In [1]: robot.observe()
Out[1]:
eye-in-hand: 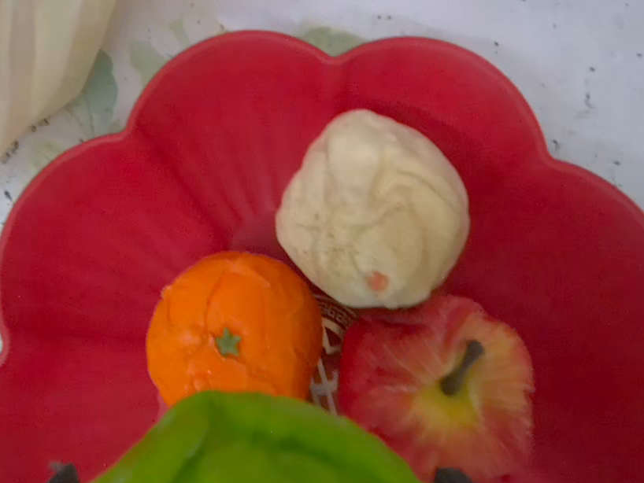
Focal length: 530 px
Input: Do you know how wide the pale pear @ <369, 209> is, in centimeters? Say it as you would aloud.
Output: Six centimetres.
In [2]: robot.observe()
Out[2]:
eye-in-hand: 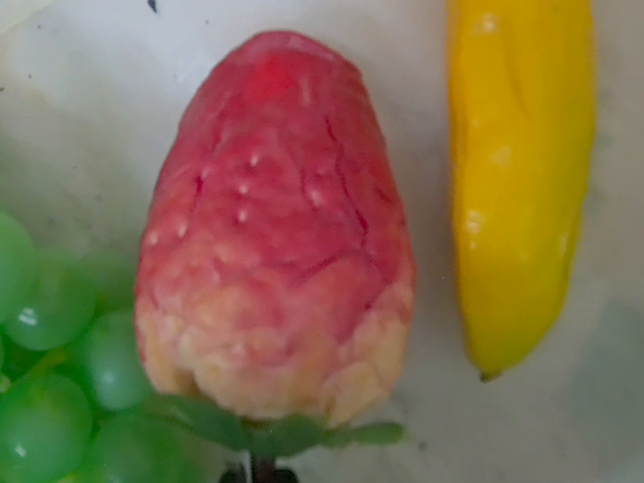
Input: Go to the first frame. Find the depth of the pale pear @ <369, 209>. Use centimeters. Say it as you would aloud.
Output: Seventeen centimetres.
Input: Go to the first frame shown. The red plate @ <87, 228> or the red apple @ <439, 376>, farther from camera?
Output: The red plate.
